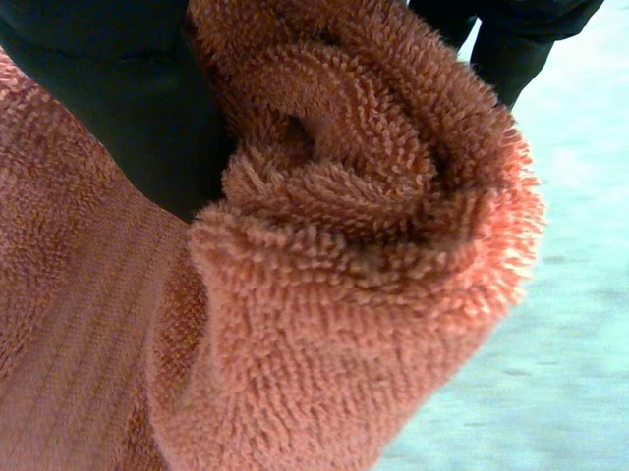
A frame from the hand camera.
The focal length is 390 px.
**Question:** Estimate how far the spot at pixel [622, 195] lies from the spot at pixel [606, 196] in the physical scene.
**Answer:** 21mm.

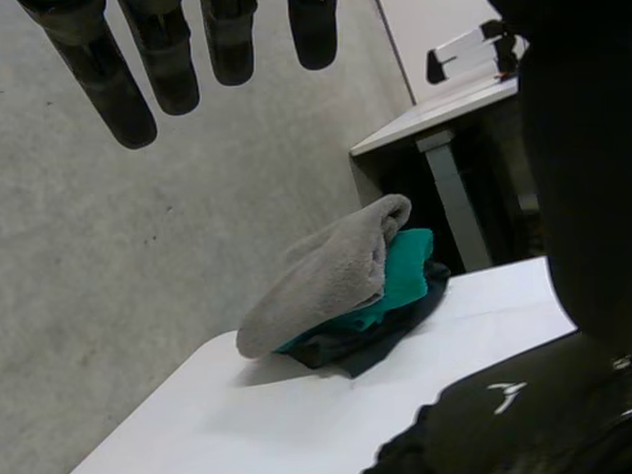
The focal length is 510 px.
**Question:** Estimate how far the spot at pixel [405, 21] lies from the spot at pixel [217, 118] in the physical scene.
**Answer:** 1569mm.

